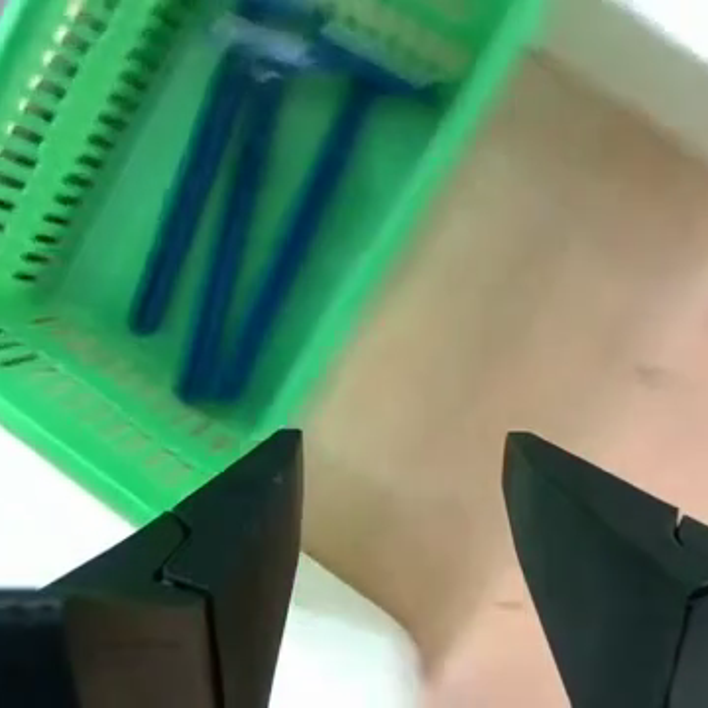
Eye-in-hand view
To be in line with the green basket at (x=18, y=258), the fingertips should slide 11 centimetres to the left.
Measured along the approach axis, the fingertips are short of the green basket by 10 centimetres.
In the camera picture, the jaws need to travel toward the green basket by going up.
